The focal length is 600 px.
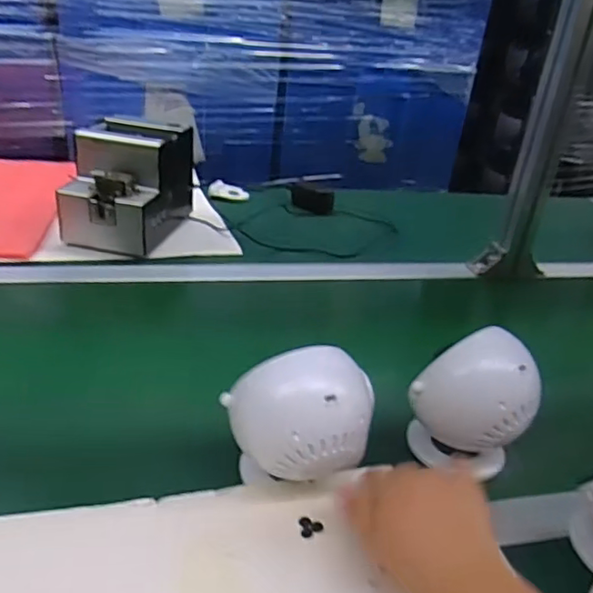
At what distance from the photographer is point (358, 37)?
1185mm

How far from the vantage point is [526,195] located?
870 millimetres

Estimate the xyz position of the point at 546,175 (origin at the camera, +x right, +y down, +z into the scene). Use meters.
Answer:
(0.354, -0.171, 0.854)

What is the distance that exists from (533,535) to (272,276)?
1.587 ft

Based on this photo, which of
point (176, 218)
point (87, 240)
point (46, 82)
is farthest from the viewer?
point (46, 82)

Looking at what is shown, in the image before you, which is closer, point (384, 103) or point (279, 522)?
point (279, 522)

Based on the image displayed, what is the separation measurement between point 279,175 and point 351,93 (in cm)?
22.2

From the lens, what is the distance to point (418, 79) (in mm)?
1256

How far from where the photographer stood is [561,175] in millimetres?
1555

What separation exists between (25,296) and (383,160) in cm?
80.6

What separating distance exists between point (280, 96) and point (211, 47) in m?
0.163

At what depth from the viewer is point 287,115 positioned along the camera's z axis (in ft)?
4.001

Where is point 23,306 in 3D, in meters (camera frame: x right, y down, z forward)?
(-0.560, 0.021, 1.234)

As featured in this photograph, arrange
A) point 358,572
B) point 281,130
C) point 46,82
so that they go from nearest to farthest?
point 358,572
point 46,82
point 281,130

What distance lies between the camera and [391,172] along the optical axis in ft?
4.341

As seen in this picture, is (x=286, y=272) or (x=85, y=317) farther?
(x=85, y=317)

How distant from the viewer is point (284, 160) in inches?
49.47

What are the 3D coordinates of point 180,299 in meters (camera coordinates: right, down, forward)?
(-0.253, 0.007, 1.315)

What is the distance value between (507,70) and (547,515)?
1273mm

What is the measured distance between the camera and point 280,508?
18.12 inches

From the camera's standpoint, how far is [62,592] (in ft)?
1.262

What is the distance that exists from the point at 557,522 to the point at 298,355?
25.2cm

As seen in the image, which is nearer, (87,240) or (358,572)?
(358,572)
